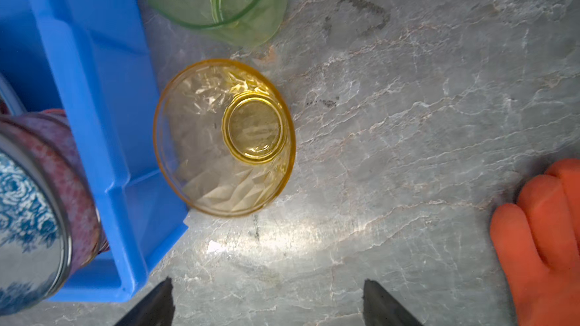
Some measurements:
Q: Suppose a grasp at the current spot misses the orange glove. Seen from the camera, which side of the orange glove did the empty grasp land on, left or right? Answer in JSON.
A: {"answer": "left"}
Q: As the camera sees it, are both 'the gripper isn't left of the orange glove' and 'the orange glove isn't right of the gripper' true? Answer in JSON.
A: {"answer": "no"}
